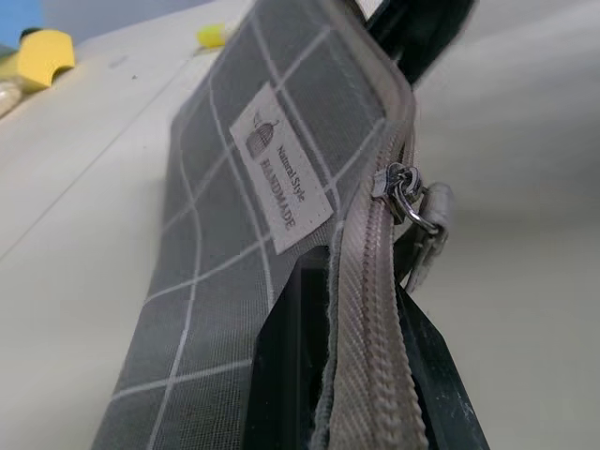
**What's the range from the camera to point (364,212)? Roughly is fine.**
Approx. 7 cm.

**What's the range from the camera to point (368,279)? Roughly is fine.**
Approx. 7 cm.

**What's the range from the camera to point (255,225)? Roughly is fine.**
Approx. 14 cm.

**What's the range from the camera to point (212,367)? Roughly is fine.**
Approx. 11 cm.

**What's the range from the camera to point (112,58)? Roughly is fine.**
Approx. 53 cm.

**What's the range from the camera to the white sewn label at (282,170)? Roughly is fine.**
Approx. 13 cm.

